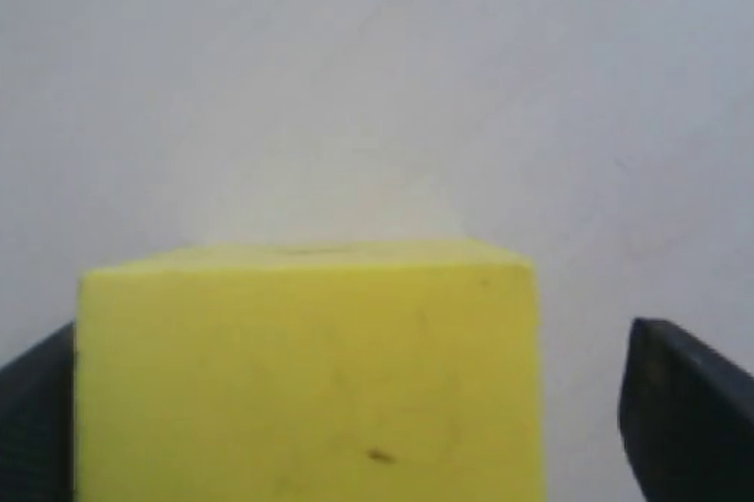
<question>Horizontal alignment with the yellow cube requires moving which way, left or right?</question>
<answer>left</answer>
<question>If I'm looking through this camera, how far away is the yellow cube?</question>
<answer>9.1 cm</answer>
